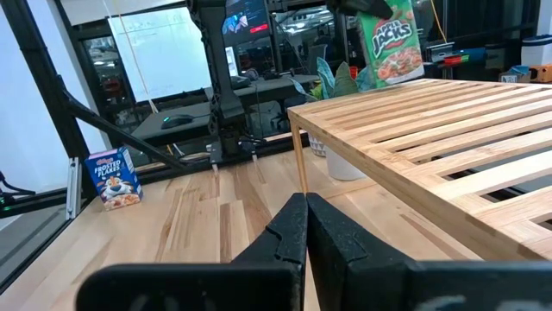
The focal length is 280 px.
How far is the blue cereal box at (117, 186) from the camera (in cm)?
60.9
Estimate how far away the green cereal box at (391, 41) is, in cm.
41.0
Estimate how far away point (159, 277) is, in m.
0.034
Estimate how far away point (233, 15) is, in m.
1.316
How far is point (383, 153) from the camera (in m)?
0.214
